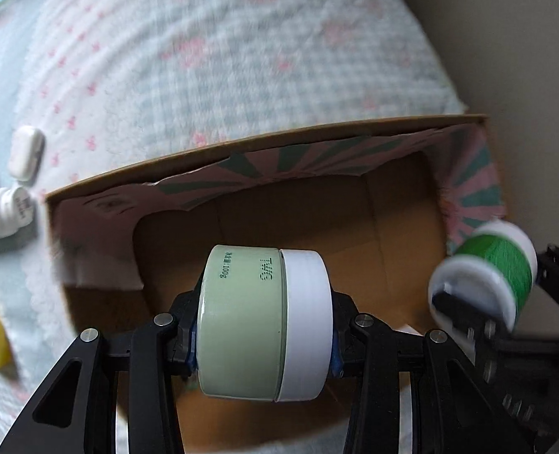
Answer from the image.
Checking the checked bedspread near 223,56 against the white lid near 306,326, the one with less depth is the white lid.
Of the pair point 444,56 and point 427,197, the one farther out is point 444,56.
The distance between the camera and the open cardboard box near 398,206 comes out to 9.1 inches.
